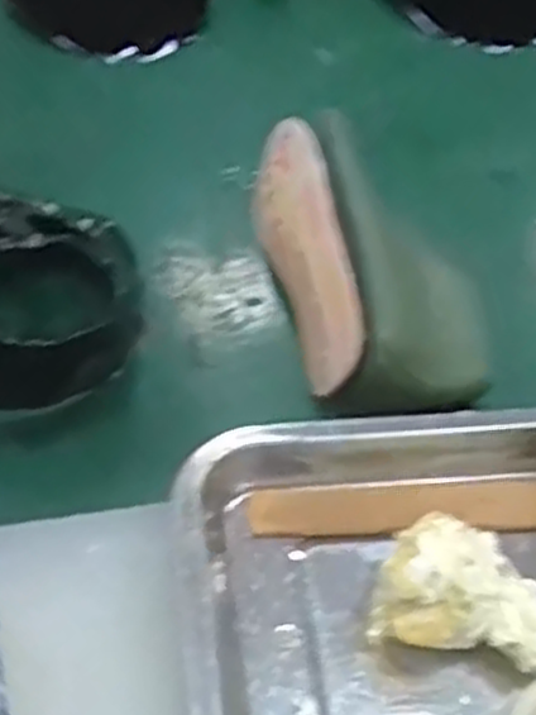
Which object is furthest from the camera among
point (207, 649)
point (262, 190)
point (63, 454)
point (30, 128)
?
point (30, 128)

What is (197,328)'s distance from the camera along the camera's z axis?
560 millimetres

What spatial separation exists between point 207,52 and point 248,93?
0.05 meters

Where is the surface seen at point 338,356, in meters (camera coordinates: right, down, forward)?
(0.037, 0.000, 0.509)

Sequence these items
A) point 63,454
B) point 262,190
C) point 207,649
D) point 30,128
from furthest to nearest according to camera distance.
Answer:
point 30,128 > point 262,190 > point 63,454 > point 207,649

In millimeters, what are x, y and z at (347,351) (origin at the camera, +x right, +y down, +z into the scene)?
(42, -3, 505)

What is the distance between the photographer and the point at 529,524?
423mm

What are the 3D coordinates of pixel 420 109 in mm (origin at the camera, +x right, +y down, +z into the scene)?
(111, -181, 714)

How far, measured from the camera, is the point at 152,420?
0.53m

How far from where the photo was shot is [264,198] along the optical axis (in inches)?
23.76

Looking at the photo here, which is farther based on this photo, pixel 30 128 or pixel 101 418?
pixel 30 128

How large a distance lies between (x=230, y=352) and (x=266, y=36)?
1.040 ft

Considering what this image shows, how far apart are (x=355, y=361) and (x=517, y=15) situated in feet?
1.36

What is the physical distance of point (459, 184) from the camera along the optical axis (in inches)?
25.26

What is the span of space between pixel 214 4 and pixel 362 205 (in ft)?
1.01

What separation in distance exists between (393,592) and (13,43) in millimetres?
541

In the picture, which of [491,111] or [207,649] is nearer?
[207,649]

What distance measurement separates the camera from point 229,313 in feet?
1.87

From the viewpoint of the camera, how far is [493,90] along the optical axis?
732 millimetres

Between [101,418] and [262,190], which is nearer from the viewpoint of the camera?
[101,418]

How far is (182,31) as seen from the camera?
74.7cm

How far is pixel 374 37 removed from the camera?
76.9 centimetres

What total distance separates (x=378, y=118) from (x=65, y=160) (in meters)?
0.23
